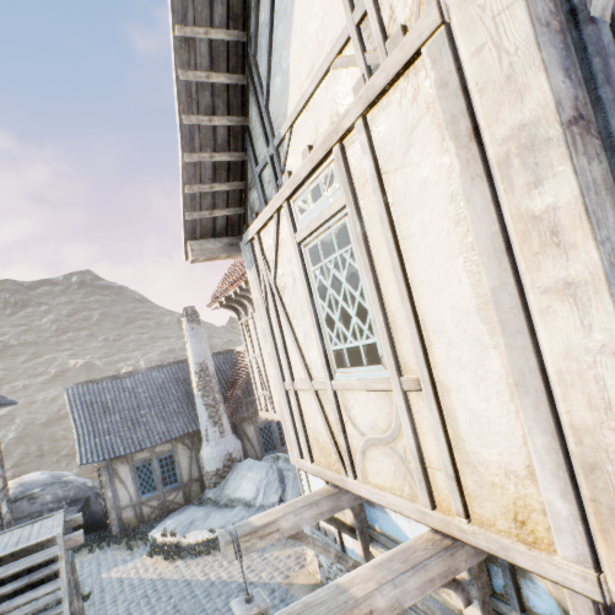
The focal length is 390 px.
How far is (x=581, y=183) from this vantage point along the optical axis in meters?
1.68

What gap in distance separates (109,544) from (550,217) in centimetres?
1707

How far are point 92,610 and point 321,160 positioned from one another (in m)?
12.6

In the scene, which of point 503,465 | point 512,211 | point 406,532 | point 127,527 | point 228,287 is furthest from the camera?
point 127,527

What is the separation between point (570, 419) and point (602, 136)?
1.26 metres

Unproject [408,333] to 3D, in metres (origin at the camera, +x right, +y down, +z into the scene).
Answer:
(0.67, 0.18, 2.66)

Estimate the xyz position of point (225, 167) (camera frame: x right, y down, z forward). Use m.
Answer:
(-1.06, -1.78, 5.06)

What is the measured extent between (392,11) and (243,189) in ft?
9.96

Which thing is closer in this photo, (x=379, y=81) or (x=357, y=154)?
(x=379, y=81)

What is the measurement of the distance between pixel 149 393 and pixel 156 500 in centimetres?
433

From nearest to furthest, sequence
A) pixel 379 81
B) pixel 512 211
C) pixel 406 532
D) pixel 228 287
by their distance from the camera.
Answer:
pixel 512 211 < pixel 379 81 < pixel 406 532 < pixel 228 287

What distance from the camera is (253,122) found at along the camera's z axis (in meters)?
4.81

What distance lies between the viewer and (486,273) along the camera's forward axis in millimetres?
2072

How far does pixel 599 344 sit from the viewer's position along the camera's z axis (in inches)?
67.1

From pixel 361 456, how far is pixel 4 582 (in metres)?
7.51

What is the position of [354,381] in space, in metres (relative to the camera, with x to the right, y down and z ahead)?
(0.39, 0.64, 3.36)

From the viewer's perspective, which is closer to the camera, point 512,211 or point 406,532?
point 512,211

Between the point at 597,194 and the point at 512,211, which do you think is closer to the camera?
the point at 597,194

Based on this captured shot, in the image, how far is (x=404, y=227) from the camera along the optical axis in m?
2.59

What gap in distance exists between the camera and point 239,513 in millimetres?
12781

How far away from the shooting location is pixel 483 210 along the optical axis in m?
2.04

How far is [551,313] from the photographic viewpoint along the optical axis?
6.09 feet

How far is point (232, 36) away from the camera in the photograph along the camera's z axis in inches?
174
